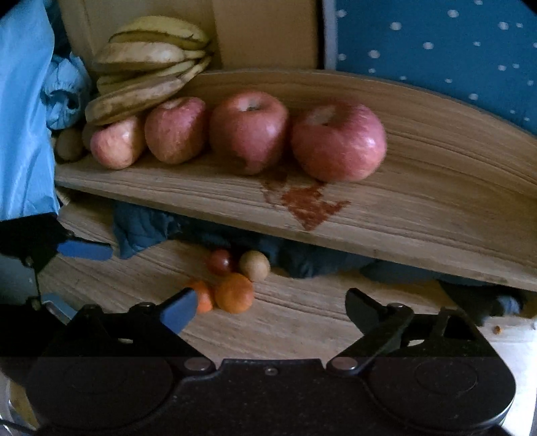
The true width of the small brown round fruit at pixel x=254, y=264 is 0.026 metres.
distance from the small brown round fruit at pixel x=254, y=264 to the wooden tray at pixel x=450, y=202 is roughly 0.168 metres
